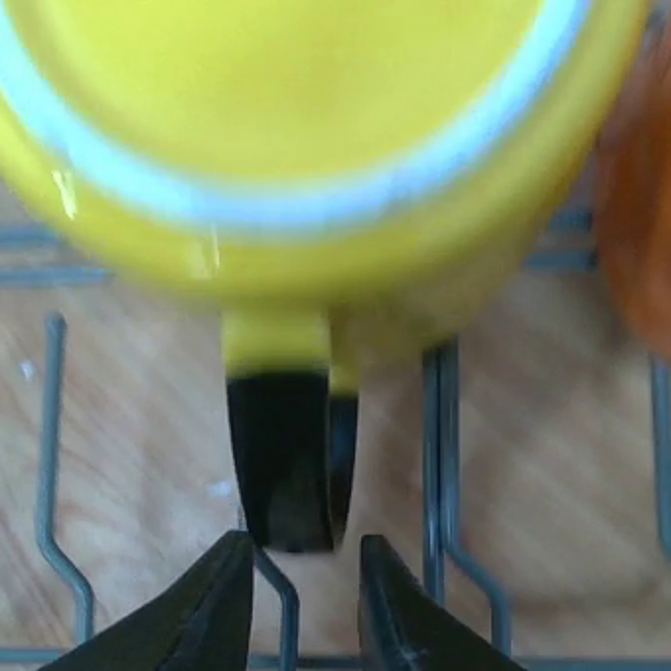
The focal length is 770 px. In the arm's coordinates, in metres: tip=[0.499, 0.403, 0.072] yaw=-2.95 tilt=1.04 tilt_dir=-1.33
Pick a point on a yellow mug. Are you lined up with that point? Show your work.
Yellow mug: at (328, 166)
Where the gripper would land if lowered straight down: (304, 553)
Gap right in the image ≈ 0.011 m
Gap up in the image ≈ 0.036 m
Image right, in the arm's axes = (cos(yaw), sin(yaw)) = (cos(-2.95), sin(-2.95)) = (-0.982, -0.190)
Image up, in the arm's axes = (-sin(yaw), cos(yaw)) = (0.190, -0.982)
Move = gap right × image right + gap up × image up = 0.011 × (-0.982, -0.190) + 0.036 × (0.190, -0.982) = (-0.004, -0.037) m
Goal = tip + move = (0.499, 0.403) + (-0.004, -0.037) = (0.495, 0.366) m
Distance to move = √((-0.004)² + (-0.037)²) = 0.037 m
Lined up (within 0.02 m)? 0.037 ≥ 0.02, so no
